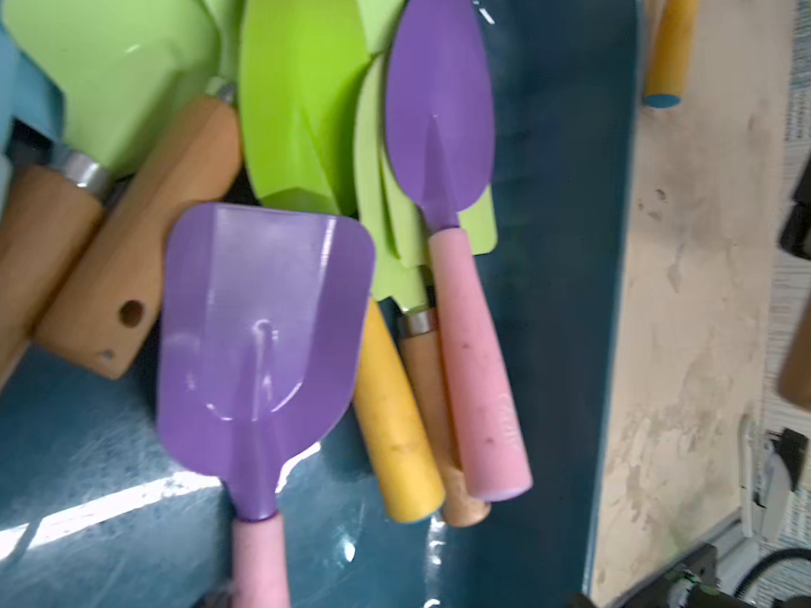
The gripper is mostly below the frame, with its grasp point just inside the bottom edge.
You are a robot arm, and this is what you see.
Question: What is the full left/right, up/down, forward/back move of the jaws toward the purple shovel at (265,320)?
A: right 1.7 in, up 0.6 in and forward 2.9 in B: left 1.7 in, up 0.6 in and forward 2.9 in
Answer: B: left 1.7 in, up 0.6 in and forward 2.9 in

